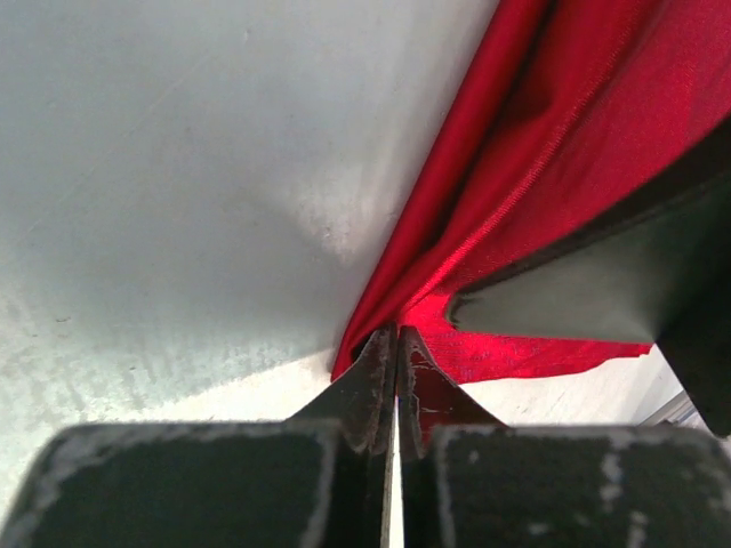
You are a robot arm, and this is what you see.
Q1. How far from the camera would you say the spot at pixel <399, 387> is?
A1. 9.7 centimetres

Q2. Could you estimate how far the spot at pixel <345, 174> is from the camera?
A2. 11.3 centimetres

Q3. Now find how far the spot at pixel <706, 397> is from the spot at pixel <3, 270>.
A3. 17.5 centimetres

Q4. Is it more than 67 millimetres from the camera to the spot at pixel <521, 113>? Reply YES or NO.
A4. YES

